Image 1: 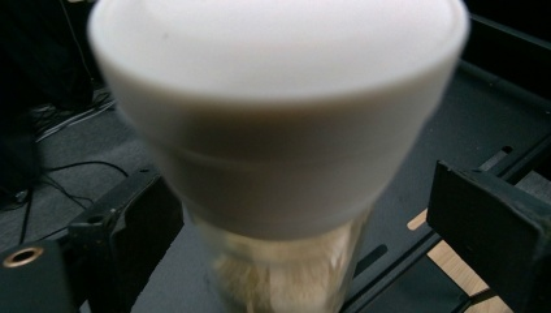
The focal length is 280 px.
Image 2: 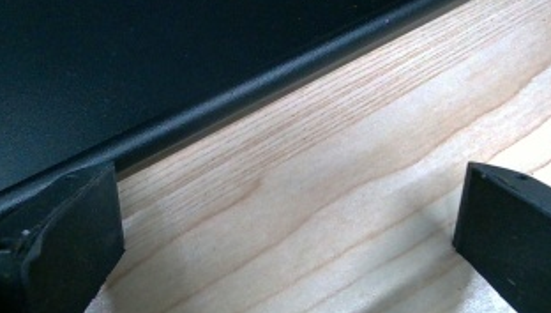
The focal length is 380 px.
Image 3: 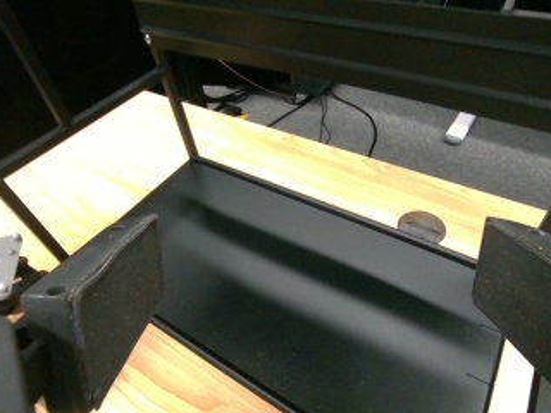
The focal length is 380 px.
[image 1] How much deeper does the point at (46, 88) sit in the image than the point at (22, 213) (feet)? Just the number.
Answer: 0.9
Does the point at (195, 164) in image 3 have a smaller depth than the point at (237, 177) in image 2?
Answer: No
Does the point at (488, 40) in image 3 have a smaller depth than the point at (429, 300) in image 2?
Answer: No
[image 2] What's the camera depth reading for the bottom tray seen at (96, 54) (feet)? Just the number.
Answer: 0.4
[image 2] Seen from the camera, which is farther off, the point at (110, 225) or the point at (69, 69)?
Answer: point at (69, 69)
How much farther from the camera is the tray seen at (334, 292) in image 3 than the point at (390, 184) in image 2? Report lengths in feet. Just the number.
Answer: 0.6
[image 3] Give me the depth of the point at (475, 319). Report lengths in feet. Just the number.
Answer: 1.0
